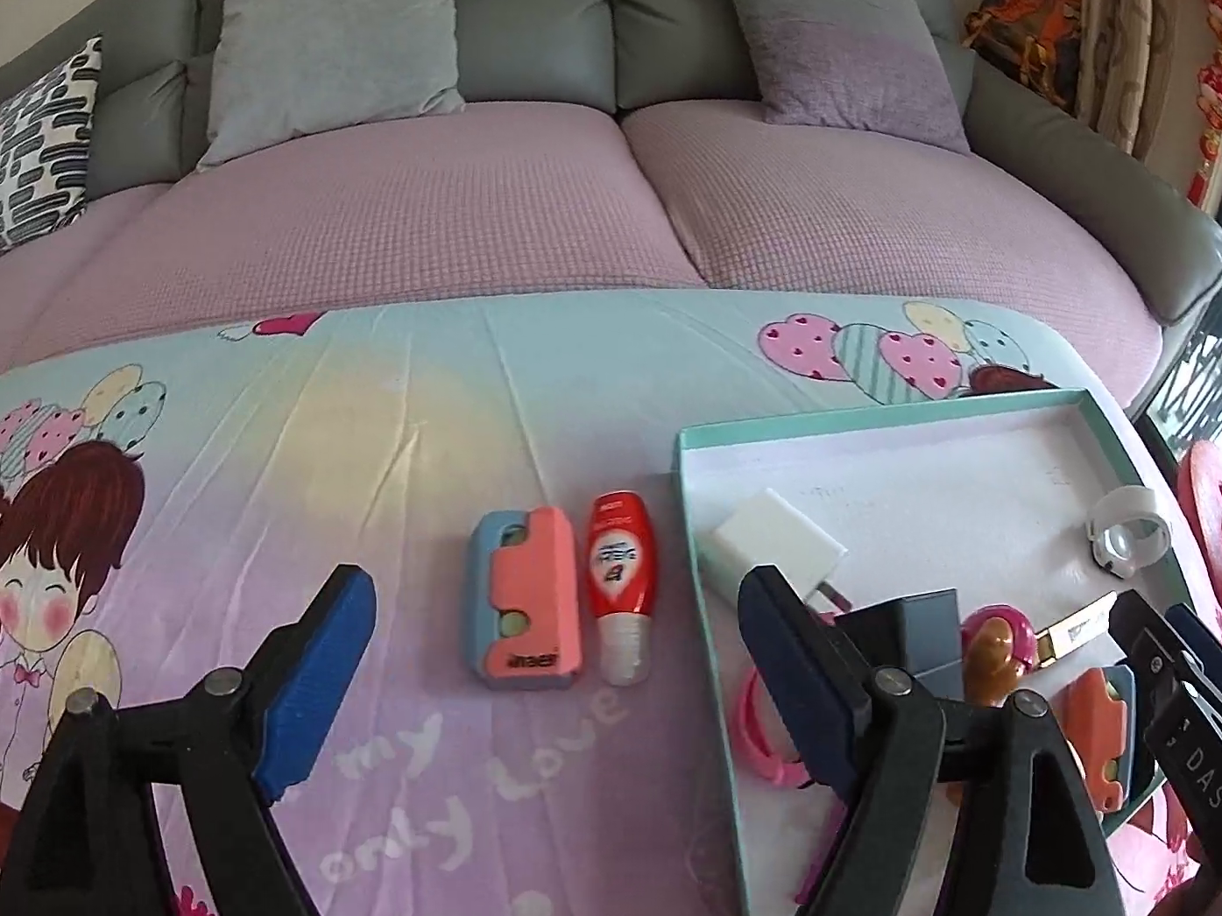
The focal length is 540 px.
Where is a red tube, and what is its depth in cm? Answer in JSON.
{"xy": [621, 531], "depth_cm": 20.2}
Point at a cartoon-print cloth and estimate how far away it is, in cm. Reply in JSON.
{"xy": [460, 820], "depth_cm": 14.8}
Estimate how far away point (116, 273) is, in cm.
43.2
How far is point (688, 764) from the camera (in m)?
0.16
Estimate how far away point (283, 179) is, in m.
0.51
